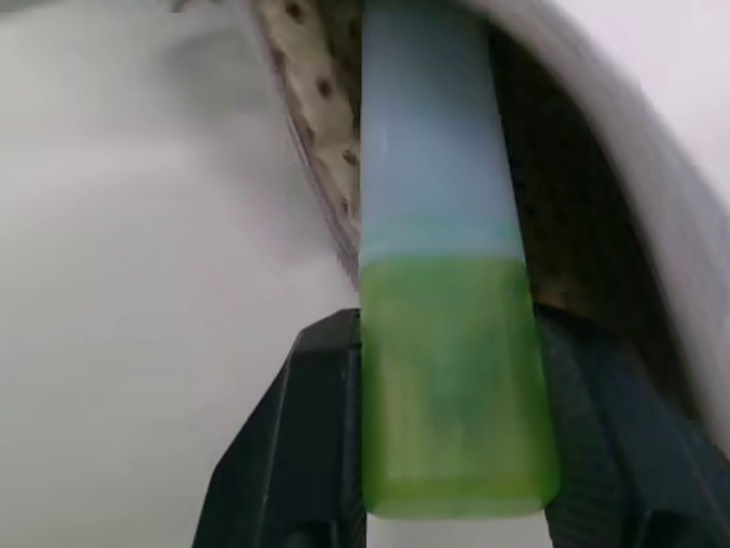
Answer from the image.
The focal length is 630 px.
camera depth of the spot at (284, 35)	108 mm
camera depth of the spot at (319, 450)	64 mm
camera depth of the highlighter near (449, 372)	78 mm
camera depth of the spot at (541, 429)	76 mm
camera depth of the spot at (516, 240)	91 mm
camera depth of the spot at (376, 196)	94 mm
